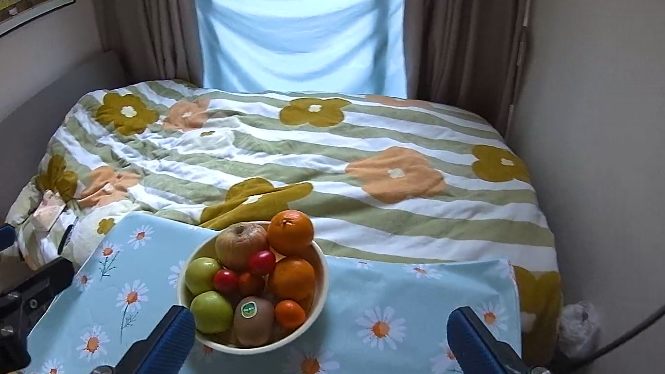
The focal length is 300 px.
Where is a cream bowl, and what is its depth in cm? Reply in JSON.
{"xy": [273, 340], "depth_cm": 32.7}
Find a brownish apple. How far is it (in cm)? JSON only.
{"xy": [241, 245], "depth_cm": 35.9}
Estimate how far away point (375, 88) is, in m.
1.450
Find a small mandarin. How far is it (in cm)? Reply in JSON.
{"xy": [291, 313], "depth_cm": 32.6}
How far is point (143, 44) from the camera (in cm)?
120.0
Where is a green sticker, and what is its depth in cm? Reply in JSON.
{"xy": [249, 309], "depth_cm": 32.4}
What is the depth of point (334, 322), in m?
0.356
